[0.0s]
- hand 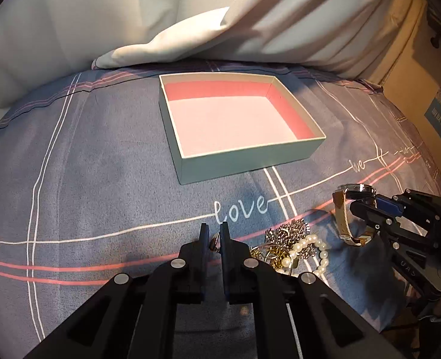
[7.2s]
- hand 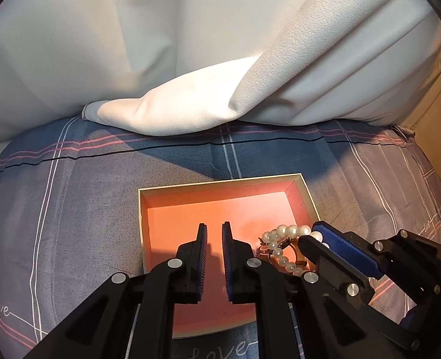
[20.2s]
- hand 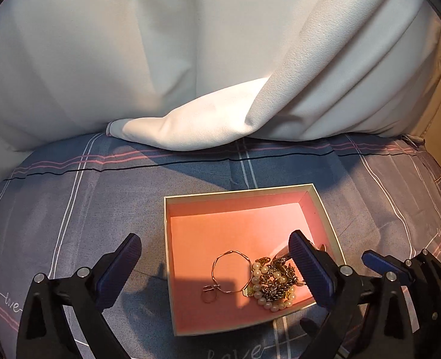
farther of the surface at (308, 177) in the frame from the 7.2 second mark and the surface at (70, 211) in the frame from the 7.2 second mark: The surface at (308, 177) in the frame from the 7.2 second mark.
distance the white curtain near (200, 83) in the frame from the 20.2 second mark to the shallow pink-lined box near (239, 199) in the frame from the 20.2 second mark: 18 cm.
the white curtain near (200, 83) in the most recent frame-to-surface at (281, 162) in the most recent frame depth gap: 6 cm.
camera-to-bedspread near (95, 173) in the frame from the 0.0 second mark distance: 18 cm.
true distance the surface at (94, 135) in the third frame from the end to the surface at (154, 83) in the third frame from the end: 15 cm.
